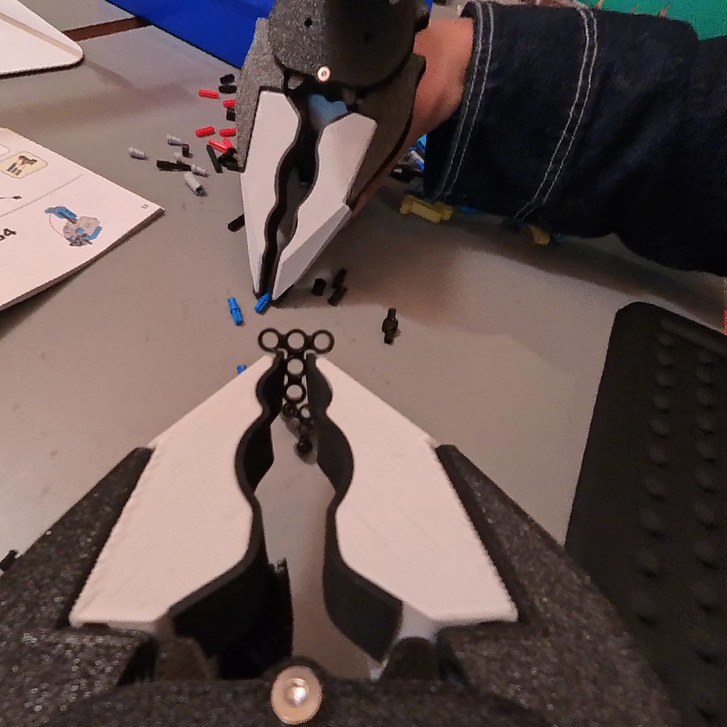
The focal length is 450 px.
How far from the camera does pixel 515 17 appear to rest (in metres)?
0.293

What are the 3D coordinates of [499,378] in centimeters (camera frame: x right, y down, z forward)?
(7.6, 1.2, 28.3)

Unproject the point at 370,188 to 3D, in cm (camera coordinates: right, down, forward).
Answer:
(0.0, -9.3, 26.0)

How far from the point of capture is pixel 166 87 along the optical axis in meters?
0.384

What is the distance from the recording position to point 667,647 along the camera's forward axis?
0.606ft

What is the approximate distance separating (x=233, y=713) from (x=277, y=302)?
0.233 meters

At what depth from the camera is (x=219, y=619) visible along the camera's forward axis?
6.3cm

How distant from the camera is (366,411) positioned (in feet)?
0.349

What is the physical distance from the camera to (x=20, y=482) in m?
0.156

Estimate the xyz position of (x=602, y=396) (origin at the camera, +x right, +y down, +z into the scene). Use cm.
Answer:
(13.9, 2.3, 29.5)

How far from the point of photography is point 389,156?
0.785 feet

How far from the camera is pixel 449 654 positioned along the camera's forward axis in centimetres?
6.0

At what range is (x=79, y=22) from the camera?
411 millimetres

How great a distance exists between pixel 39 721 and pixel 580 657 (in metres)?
0.067
